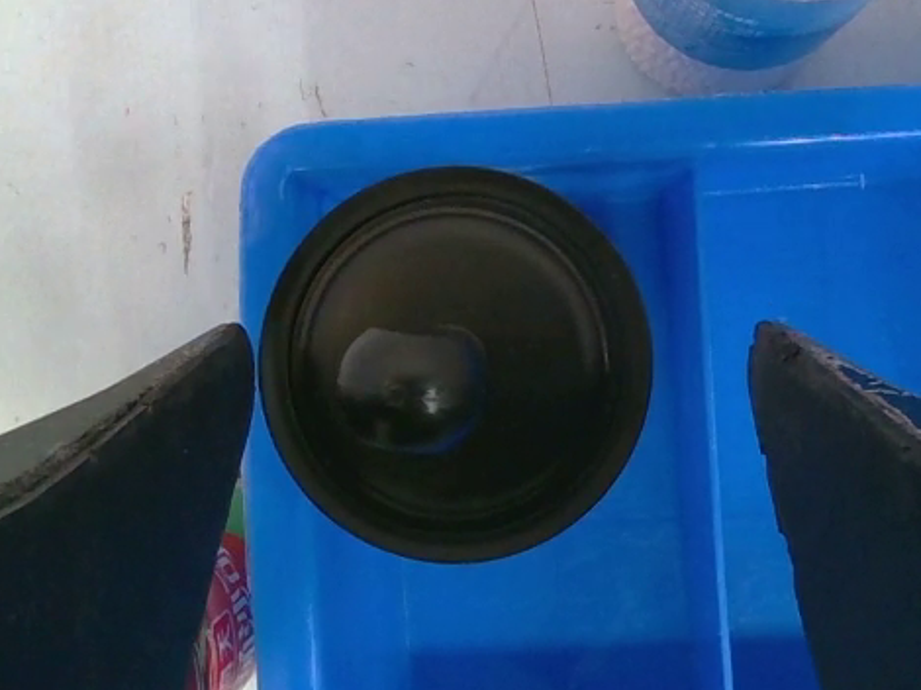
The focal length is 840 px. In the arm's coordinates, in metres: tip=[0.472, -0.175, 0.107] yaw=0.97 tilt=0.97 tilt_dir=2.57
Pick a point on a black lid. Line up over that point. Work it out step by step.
Black lid: at (455, 326)
Where the gripper would land: (500, 346)
Offset right in the image ≈ -0.006 m
Offset up in the image ≈ 0.005 m
Image right, in the arm's axes = (cos(yaw), sin(yaw)) = (cos(0.97), sin(0.97)) = (0.565, 0.825)
Image up, in the arm's axes = (-sin(yaw), cos(yaw)) = (-0.825, 0.565)
Move = offset right · image right + offset up · image up = -0.006 · (0.565, 0.825) + 0.005 · (-0.825, 0.565) = (-0.008, -0.002) m
Goal = tip + move = (0.472, -0.175) + (-0.008, -0.002) = (0.464, -0.177) m
Distance to move = √((-0.008)² + (-0.002)²) = 0.008 m
Lined up before moving (within 0.02 m)? 0.008 < 0.02, so yes
